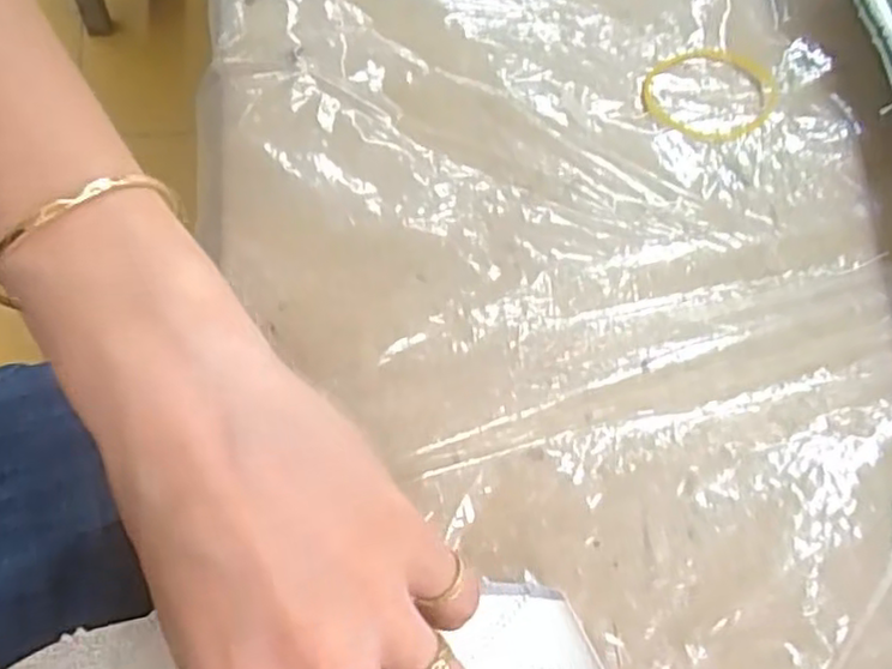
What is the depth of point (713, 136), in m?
0.30
